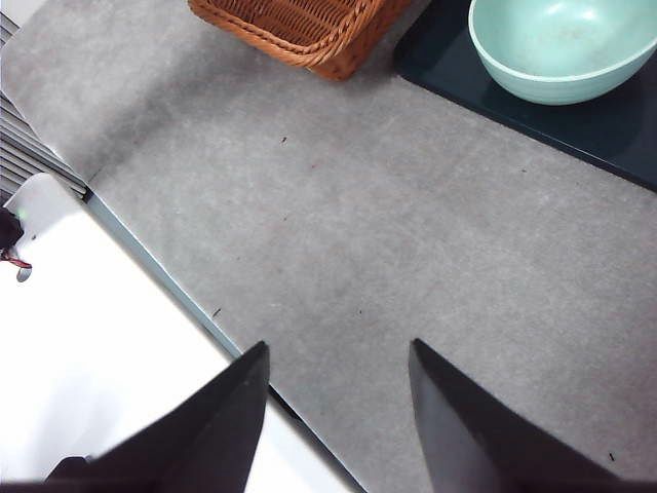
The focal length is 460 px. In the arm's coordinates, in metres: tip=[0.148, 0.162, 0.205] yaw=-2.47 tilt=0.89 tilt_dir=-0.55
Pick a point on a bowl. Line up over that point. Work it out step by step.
Bowl: pixel (559, 46)
Spot straight below the gripper: (452, 421)
Offset right in the image ≈ 0.104 m
Offset up in the image ≈ 0.252 m
Image right, in the arm's axes = (cos(yaw), sin(yaw)) = (cos(-2.47), sin(-2.47)) = (-0.783, -0.622)
Image up, in the arm's axes = (-sin(yaw), cos(yaw)) = (0.622, -0.783)
Move = offset right × image right + offset up × image up = 0.104 × (-0.783, -0.622) + 0.252 × (0.622, -0.783) = (0.075, -0.262) m
New position = tip + move = (0.148, 0.162) + (0.075, -0.262) = (0.223, -0.100) m
Distance to move = √(0.075² + (-0.262)²) = 0.273 m
Lined up already (within 0.02 m)? 0.273 ≥ 0.02, so no
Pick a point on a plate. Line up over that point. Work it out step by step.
Plate: pixel (616, 118)
Spot straight below the gripper: (452, 421)
Offset right in the image ≈ 0.126 m
Offset up in the image ≈ 0.186 m
Image right, in the arm's axes = (cos(yaw), sin(yaw)) = (cos(-2.47), sin(-2.47)) = (-0.783, -0.622)
Image up, in the arm's axes = (-sin(yaw), cos(yaw)) = (0.622, -0.783)
Move = offset right × image right + offset up × image up = 0.126 × (-0.783, -0.622) + 0.186 × (0.622, -0.783) = (0.017, -0.224) m
New position = tip + move = (0.148, 0.162) + (0.017, -0.224) = (0.165, -0.062) m
Distance to move = √(0.017² + (-0.224)²) = 0.225 m
Lined up already (within 0.02 m)? 0.225 ≥ 0.02, so no
